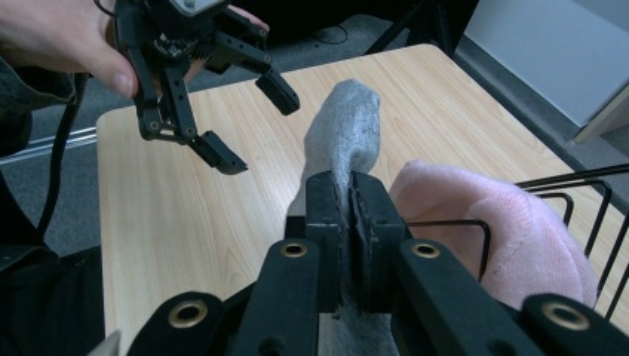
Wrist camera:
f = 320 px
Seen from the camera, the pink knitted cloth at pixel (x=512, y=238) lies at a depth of 16.4 cm.
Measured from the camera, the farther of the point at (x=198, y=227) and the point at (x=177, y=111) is the point at (x=198, y=227).
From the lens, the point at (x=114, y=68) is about 19.7 cm away.
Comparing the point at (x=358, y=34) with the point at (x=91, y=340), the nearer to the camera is the point at (x=91, y=340).
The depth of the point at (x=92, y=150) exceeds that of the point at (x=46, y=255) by 78.4 cm.
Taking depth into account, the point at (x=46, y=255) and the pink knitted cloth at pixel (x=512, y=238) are 55.2 cm apart.
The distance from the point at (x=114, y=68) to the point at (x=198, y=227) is 21.3 cm.
